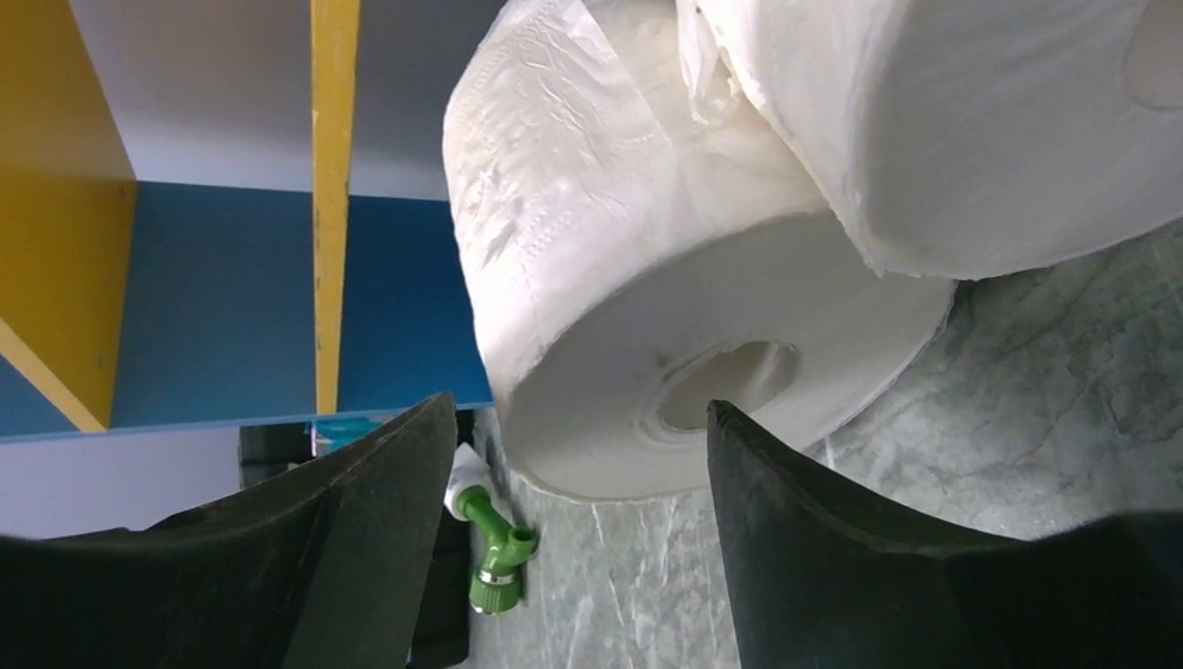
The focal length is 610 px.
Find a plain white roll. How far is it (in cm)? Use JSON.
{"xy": [675, 289], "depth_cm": 10.6}
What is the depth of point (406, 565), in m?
0.112
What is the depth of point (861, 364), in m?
0.150
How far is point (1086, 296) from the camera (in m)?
0.123
